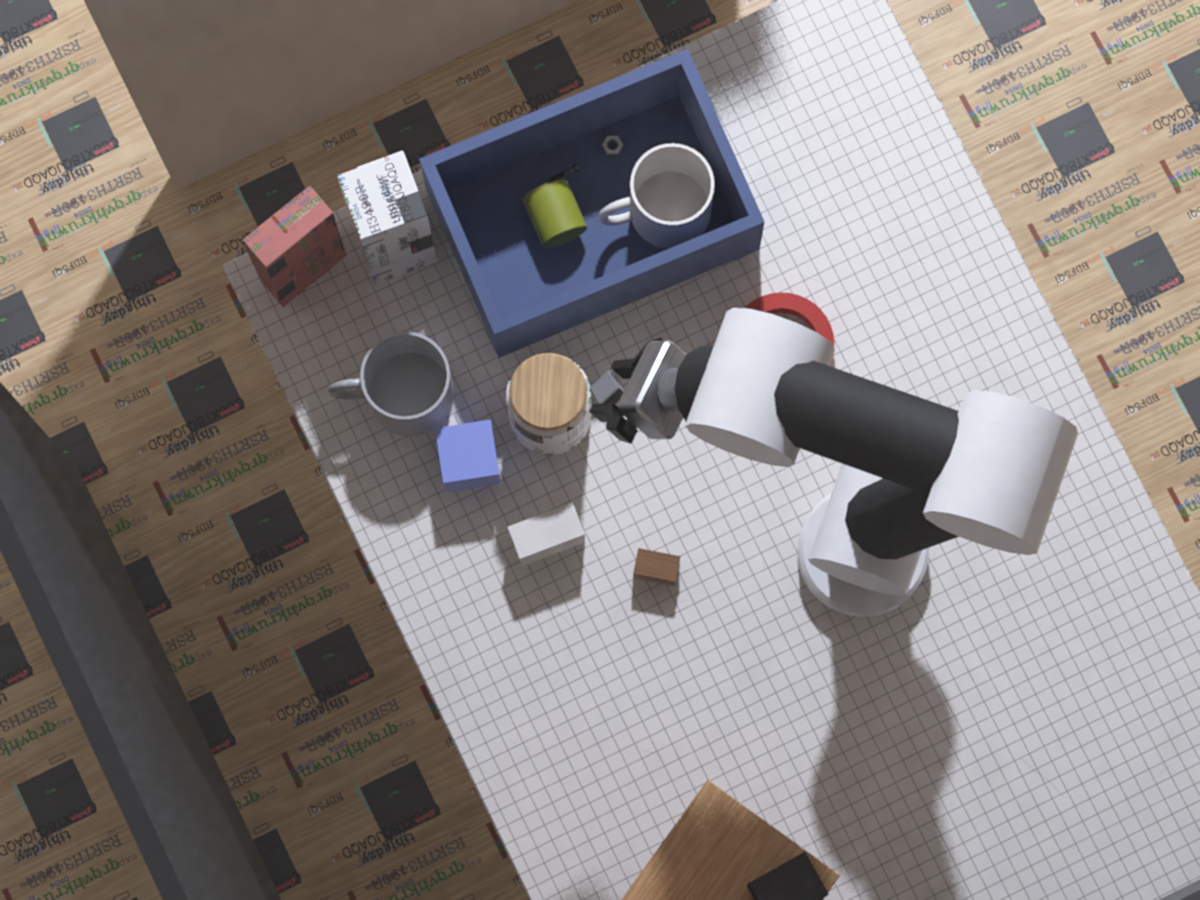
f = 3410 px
1. Need depth of the mug seen at [403, 384] from the camera.
(A) 162 centimetres (B) 357 centimetres (C) 241 centimetres
(B)
2. Need depth of the block seen at [607, 389] from the camera.
(A) 318 centimetres (B) 515 centimetres
(A)
3. Need depth of point [1083, 433] from the camera.
(A) 124 centimetres (B) 210 centimetres (C) 357 centimetres (D) 605 centimetres
(C)
